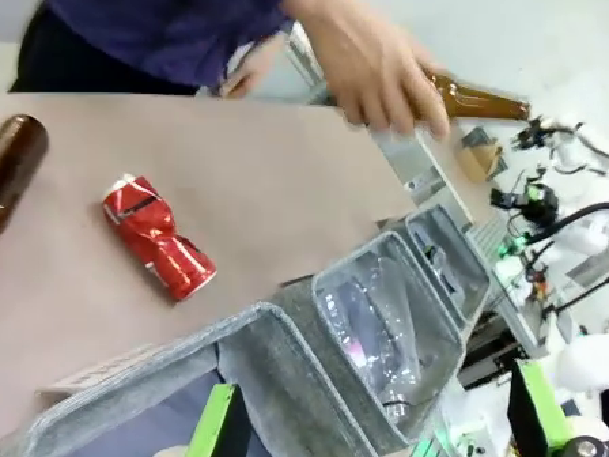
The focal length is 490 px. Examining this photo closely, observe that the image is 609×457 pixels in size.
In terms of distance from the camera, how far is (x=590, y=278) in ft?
8.257

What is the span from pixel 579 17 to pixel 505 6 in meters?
0.606

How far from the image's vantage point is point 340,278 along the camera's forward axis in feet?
2.242

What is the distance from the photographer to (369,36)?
42.4 centimetres

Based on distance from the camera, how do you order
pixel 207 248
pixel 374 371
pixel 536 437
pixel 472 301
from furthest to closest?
pixel 472 301 > pixel 374 371 > pixel 207 248 > pixel 536 437

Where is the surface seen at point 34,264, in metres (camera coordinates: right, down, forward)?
(-0.231, 0.028, 0.377)

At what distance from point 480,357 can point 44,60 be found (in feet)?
7.232

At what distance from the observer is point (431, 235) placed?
1.065 meters

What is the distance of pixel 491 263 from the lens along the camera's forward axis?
2.143 m

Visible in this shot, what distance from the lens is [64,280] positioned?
392 millimetres

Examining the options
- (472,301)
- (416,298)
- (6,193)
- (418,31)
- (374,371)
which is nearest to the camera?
(6,193)

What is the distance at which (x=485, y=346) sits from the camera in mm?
2227

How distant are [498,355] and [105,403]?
7.030 feet

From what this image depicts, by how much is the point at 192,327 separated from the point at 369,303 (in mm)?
299

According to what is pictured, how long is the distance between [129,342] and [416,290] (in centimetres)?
46.4

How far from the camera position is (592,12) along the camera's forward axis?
304.7 cm

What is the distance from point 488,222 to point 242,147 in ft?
6.335

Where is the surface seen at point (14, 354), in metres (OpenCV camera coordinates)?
(-0.223, 0.093, 0.322)

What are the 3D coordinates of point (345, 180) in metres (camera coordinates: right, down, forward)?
(0.081, -0.095, 0.956)

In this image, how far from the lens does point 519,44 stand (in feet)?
11.180

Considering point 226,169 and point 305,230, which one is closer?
point 226,169

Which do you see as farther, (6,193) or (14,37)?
(14,37)
